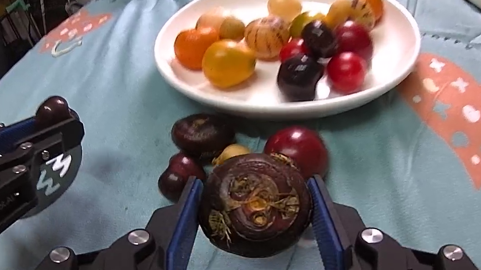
Ignore everything else; how wide is the rough dark-brown fruit @ (x=256, y=202)?
approx. 0.043 meters

Taking depth into account, what's the distance between the rough dark-brown fruit @ (x=256, y=202) and the white oval plate @ (x=396, y=36)?
approx. 0.230 meters

how far away is the rough dark-brown fruit @ (x=256, y=202) from the camera in this shot
approx. 0.101 meters

